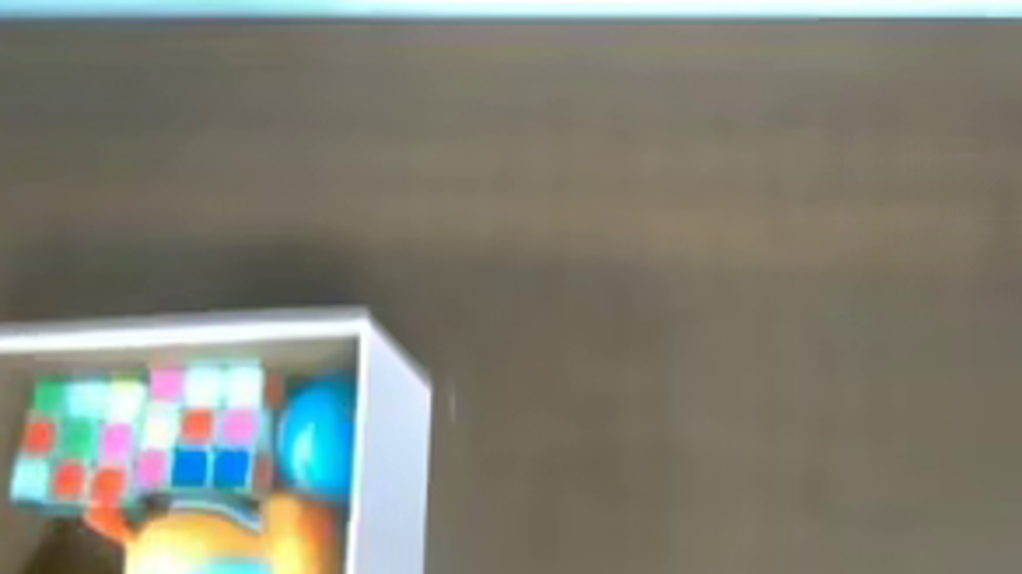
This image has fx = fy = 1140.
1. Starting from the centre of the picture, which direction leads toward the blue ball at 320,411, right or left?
Left
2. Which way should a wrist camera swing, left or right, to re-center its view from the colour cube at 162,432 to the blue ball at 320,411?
Right
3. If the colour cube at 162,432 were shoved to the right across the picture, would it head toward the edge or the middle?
The middle
